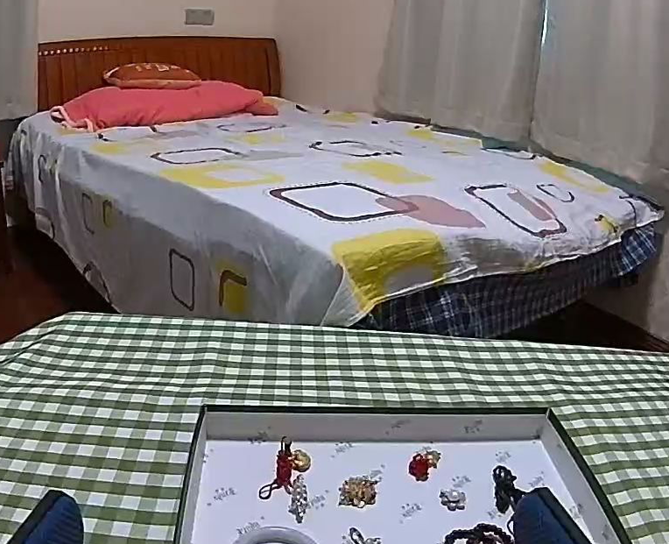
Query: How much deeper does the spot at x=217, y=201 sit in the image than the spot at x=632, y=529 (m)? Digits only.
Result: 0.543
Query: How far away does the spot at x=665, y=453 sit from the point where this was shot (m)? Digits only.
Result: 0.480
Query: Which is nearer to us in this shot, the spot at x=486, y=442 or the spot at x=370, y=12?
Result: spot at x=486, y=442
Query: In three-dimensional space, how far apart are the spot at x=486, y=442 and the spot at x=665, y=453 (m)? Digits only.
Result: 0.216
